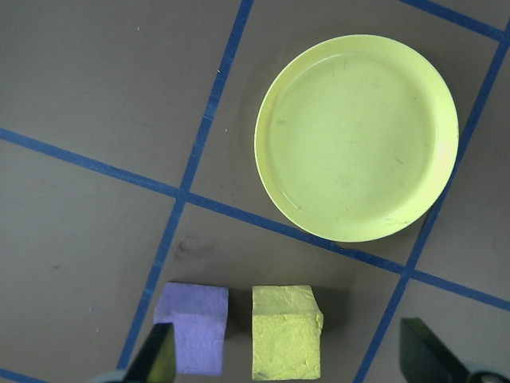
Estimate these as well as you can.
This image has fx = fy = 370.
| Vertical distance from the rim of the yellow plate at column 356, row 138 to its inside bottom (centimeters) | 1.6cm |
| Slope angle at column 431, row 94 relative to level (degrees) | 36 degrees |
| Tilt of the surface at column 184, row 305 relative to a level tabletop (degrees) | 90 degrees |
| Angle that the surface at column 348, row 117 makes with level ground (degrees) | 1 degree |
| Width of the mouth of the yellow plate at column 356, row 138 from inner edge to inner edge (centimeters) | 17.5cm |
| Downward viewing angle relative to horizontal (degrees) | 81 degrees |
